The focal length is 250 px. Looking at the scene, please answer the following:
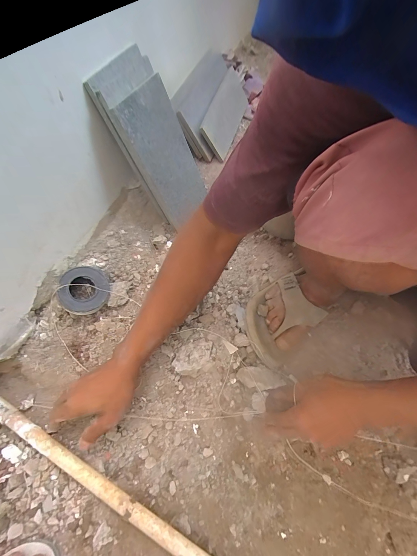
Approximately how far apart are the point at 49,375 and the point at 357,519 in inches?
21.57

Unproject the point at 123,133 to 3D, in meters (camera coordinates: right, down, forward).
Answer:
(-0.146, -0.247, 0.432)

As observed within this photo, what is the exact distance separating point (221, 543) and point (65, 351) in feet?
1.306

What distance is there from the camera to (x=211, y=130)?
2.359ft

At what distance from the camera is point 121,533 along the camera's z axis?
0.353m

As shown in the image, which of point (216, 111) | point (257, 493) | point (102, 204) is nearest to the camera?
point (257, 493)

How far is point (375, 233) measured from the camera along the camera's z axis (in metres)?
0.166

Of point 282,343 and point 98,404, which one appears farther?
point 282,343

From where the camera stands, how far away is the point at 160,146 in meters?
0.494

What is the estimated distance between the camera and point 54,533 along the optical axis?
358mm

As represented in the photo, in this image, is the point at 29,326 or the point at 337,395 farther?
the point at 29,326

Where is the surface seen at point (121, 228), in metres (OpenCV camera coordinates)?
(-0.196, -0.111, 0.568)

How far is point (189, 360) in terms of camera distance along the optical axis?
44.6 centimetres

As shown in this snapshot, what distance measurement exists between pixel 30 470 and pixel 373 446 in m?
0.542

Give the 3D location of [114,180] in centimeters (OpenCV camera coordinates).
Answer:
(-20.5, -21.3, 55.3)

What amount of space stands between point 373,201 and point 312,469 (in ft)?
1.365

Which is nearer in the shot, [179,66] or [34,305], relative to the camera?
[34,305]

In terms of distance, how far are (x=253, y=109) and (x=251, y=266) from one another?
617 millimetres

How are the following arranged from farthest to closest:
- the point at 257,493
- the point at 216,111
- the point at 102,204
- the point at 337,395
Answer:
the point at 216,111 > the point at 102,204 > the point at 257,493 > the point at 337,395

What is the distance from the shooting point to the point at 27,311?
432 mm

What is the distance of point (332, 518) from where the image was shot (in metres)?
0.372

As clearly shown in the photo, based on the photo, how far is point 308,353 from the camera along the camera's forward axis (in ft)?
1.627

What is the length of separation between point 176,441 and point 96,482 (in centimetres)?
12.8
